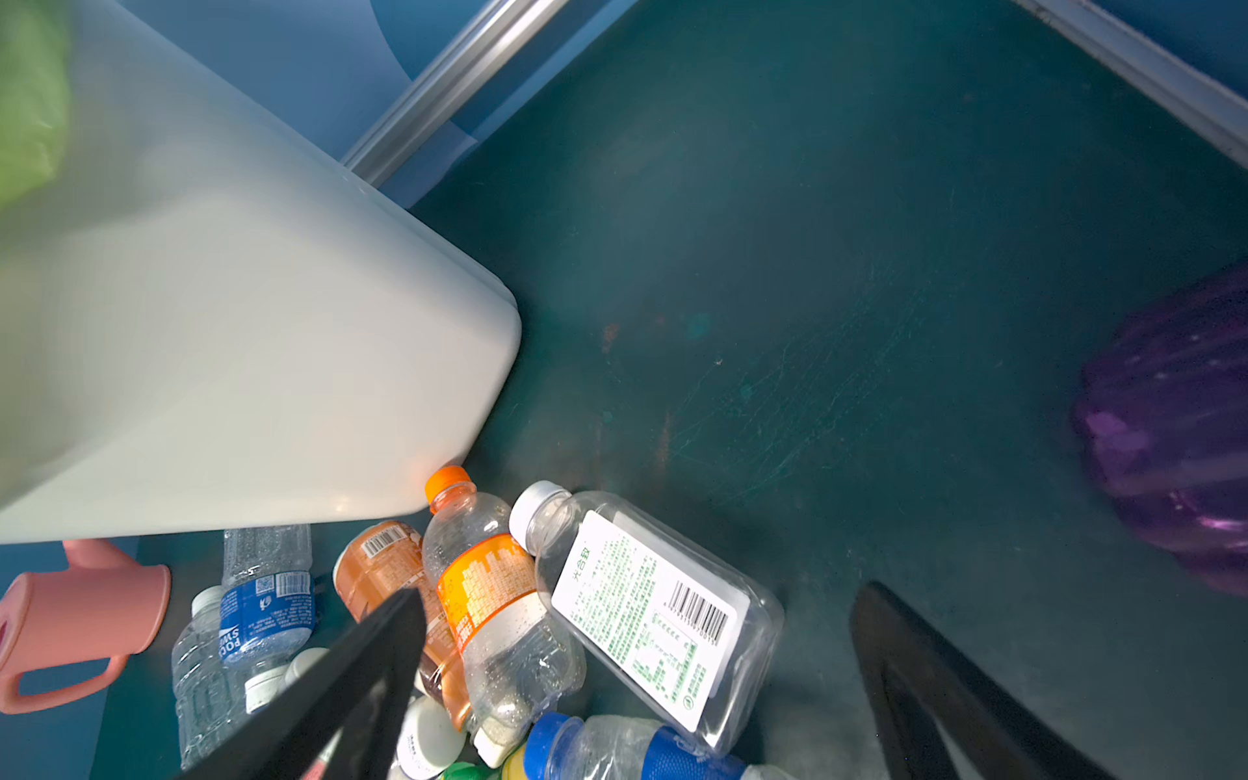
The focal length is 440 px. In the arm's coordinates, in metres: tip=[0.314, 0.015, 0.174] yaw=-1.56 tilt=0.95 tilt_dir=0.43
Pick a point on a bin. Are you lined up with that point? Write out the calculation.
Bin: pixel (236, 371)
Going straight down, the gripper lands at: (775, 565)
Gap right in the picture ~ -0.196 m
Gap up in the picture ~ 0.081 m
Picture right, in the arm's axes = (cos(yaw), sin(yaw)) = (cos(-1.56), sin(-1.56)) = (0.011, -1.000)
Picture up, in the arm's axes = (-sin(yaw), cos(yaw)) = (1.000, 0.011)
Move = gap right * picture right + gap up * picture up = -0.196 * (0.011, -1.000) + 0.081 * (1.000, 0.011) = (0.079, 0.197) m
Goal = tip + move = (0.314, 0.015) + (0.079, 0.197) = (0.393, 0.212) m
Distance to move = sqrt(0.079**2 + 0.197**2) = 0.212 m
Lined up (within 0.02 m)? 0.212 >= 0.02, so no
